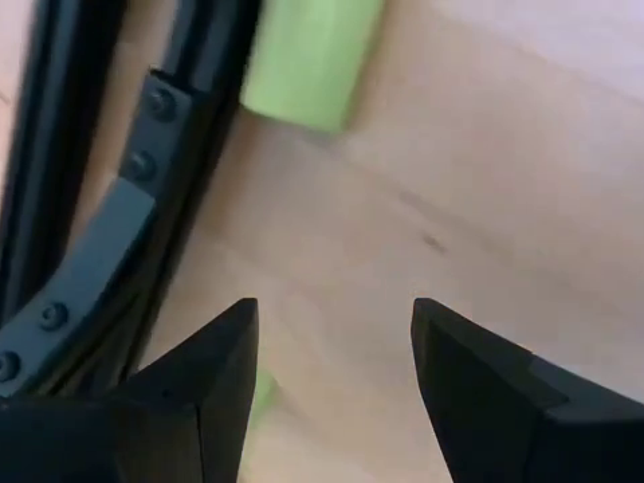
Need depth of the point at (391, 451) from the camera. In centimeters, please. 16.2 cm.
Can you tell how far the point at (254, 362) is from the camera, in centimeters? 9.5 cm.
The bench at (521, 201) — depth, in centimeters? 12.7 cm.
